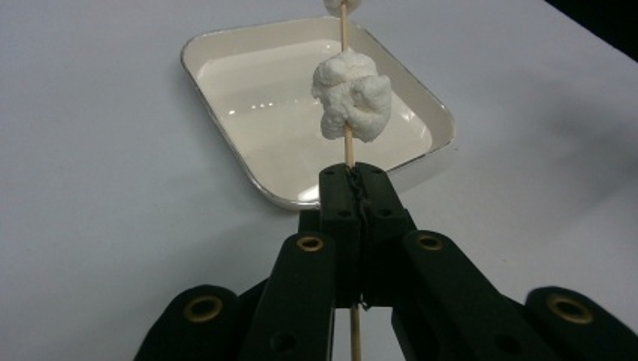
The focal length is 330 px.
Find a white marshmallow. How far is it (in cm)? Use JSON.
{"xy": [352, 92], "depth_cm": 9.3}
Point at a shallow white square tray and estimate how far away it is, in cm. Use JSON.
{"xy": [249, 63], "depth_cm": 24.2}
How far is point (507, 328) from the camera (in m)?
0.050
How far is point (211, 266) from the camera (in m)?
0.156
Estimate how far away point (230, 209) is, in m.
0.175
